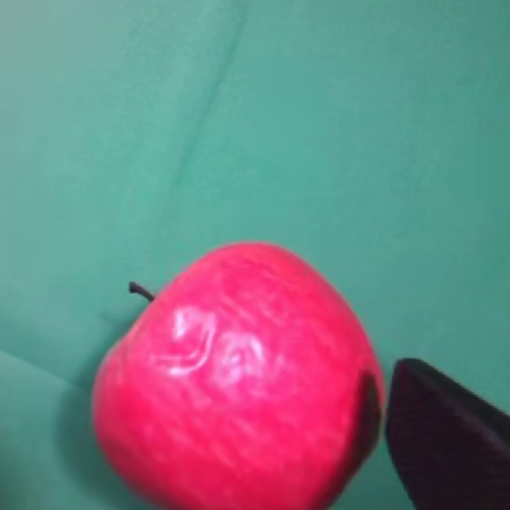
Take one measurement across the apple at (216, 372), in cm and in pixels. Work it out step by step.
Real span ~ 6.3 cm
Edge pixels: (144, 311), (346, 484)
Apparent span = sqrt((346 - 144)**2 + (484 - 311)**2) = 266 px
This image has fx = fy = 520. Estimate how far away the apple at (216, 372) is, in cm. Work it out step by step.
Distance = focal length * real span / apparent span = 520 * 6.3 / 266 = 12.3 cm
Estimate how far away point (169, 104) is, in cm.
20.2
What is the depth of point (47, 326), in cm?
19.3
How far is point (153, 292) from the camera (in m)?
0.195
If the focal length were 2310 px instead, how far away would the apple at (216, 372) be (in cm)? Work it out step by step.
Distance = focal length * real span / apparent span = 2310 * 6.3 / 266 = 54.7 cm
